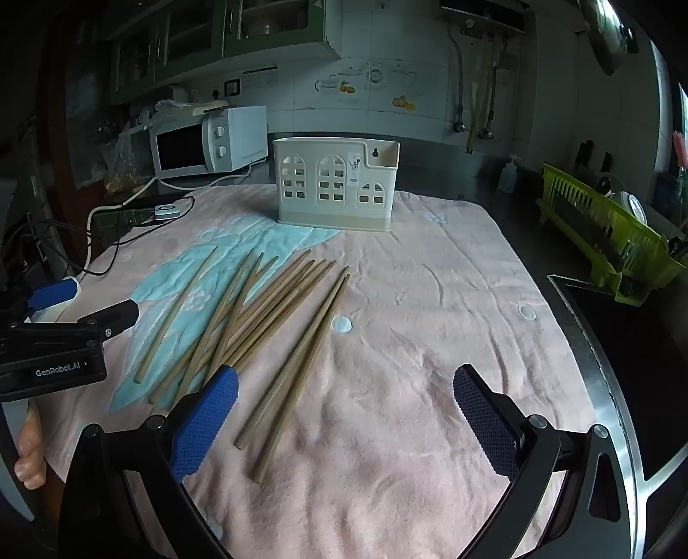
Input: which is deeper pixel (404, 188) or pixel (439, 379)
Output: Pixel (404, 188) is further away.
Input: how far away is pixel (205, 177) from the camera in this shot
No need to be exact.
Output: Depth: 33 inches.
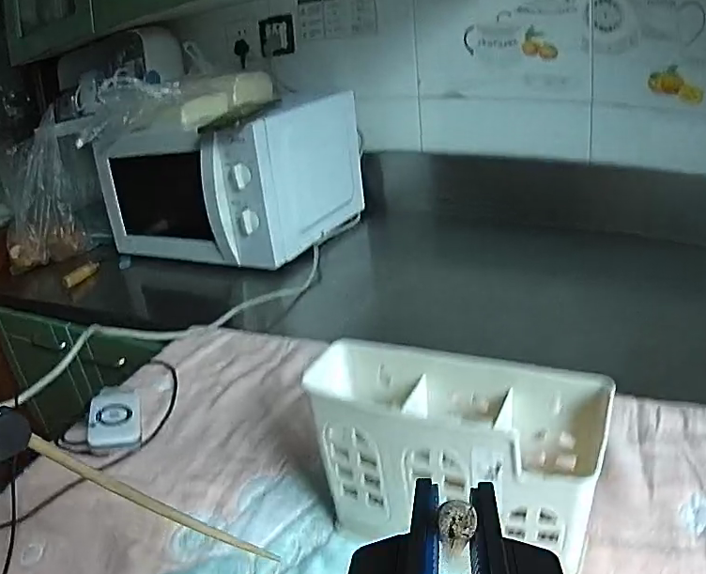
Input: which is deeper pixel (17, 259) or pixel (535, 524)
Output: Pixel (17, 259) is further away.
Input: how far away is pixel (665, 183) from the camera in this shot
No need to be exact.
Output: Depth: 36 inches.
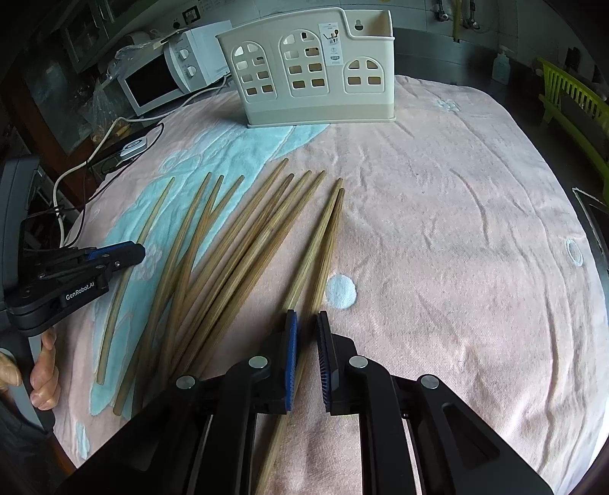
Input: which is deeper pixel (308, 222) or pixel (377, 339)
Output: Pixel (308, 222) is further away.
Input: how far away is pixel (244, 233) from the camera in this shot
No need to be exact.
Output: Depth: 7 inches.
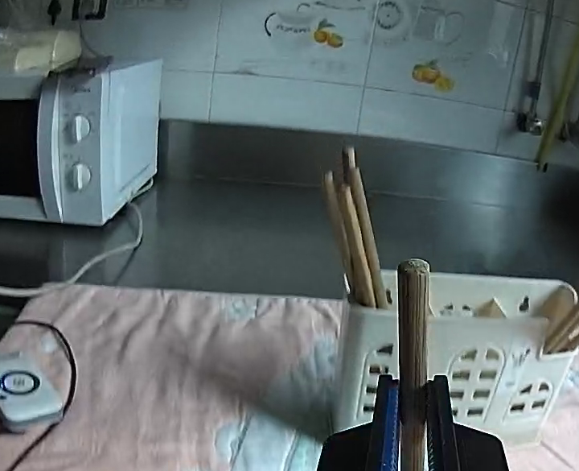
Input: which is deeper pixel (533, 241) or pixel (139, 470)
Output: Pixel (533, 241) is further away.
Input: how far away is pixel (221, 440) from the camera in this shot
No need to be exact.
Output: Depth: 15 inches.
